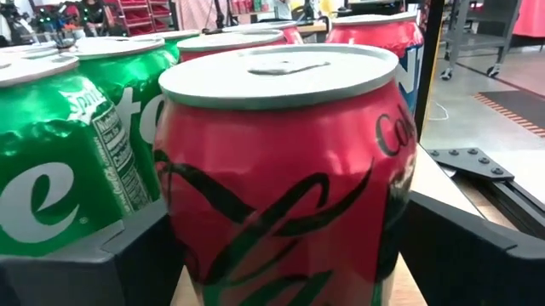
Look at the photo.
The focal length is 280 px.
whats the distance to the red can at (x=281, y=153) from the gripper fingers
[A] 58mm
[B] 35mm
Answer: [A]
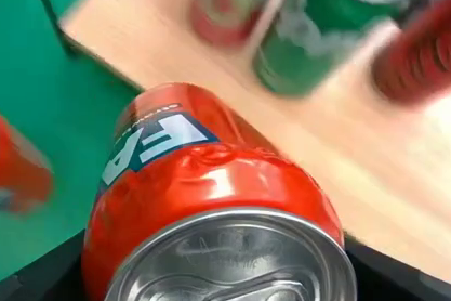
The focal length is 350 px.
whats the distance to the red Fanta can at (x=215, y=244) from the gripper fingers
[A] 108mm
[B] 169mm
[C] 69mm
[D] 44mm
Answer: [D]
